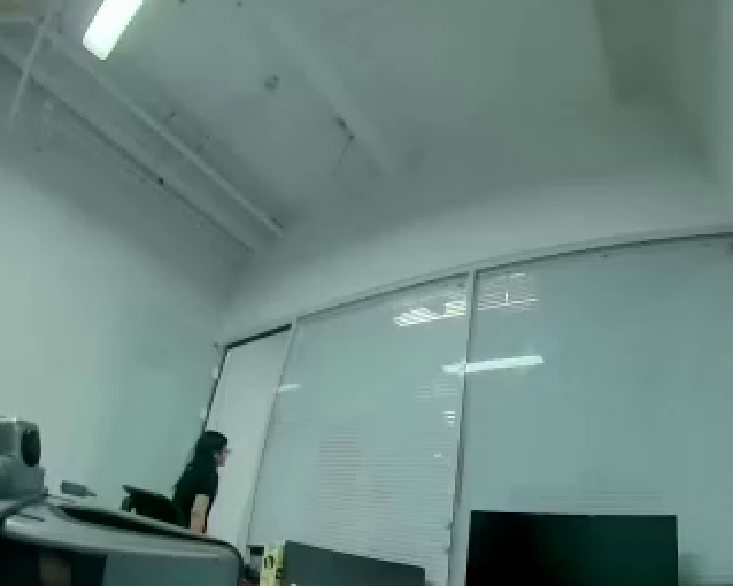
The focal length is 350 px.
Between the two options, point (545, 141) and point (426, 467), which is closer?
point (426, 467)

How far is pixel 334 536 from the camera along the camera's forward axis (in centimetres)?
134.2

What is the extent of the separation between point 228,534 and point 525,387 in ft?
6.421

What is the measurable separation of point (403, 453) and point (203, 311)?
2416 mm

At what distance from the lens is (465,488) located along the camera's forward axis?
1.113m

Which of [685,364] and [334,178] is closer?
[685,364]

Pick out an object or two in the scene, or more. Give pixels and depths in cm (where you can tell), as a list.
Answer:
- person (201, 479)
- monitor (573, 564): 61.6 cm

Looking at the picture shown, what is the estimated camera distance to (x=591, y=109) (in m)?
2.089

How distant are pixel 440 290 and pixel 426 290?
86 mm

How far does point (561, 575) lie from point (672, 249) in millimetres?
1393

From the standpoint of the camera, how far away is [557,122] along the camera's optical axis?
7.092 ft

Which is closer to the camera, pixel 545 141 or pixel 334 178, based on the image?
pixel 545 141

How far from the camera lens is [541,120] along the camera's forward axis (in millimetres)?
2282

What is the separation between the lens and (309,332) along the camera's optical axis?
2.298 metres

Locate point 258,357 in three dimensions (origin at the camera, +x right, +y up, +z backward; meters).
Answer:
(-0.796, -0.435, -2.594)

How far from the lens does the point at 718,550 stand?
473 millimetres

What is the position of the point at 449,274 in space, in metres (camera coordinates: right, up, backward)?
(0.415, 0.105, -1.805)

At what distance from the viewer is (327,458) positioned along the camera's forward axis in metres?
1.626
